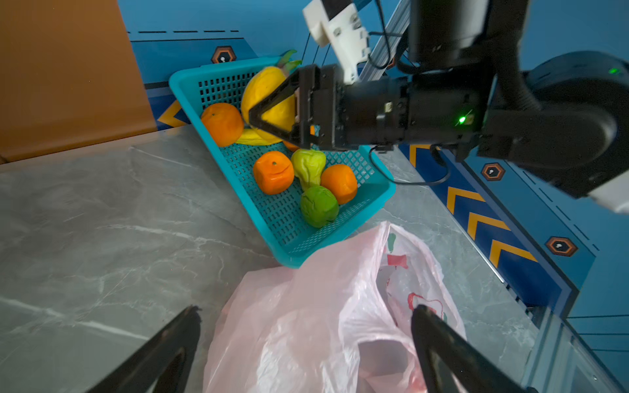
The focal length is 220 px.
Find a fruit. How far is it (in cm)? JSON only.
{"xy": [339, 182], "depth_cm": 41.2}
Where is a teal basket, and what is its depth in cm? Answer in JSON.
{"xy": [206, 85], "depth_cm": 39.3}
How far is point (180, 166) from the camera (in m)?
0.40
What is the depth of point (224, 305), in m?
0.32
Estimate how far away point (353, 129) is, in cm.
20.6
